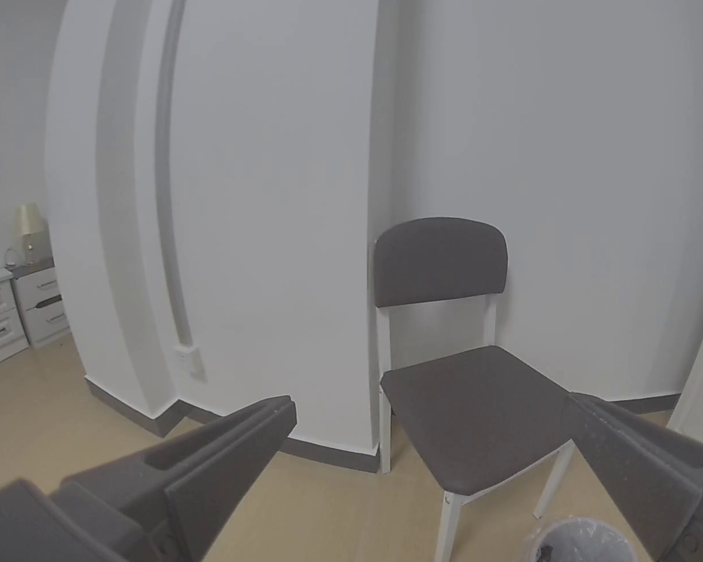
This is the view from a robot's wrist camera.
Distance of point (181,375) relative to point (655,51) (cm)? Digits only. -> 200.6
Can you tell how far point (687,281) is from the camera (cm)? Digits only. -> 62.3
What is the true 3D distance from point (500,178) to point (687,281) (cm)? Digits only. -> 83.6
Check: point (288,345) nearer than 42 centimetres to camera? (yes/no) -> no
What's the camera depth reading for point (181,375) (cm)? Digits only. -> 105.2
